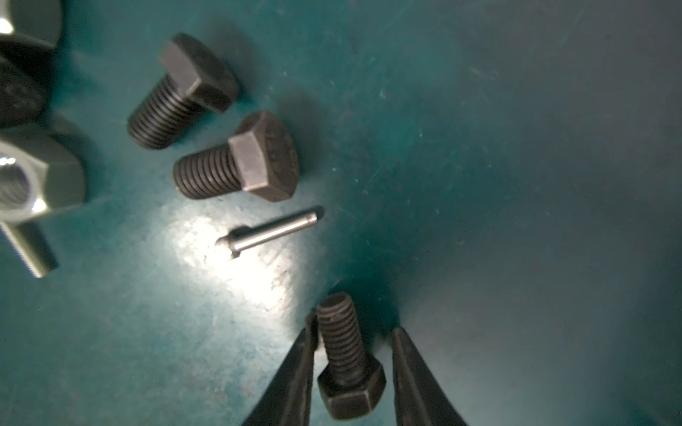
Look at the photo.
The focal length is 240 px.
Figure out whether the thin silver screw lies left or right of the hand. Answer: Left.
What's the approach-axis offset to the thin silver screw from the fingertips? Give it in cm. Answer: 0.9 centimetres.
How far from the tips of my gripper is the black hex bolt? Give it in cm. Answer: 1.7 centimetres.
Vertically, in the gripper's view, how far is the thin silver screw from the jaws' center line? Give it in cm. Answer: Up: 4.3 centimetres.
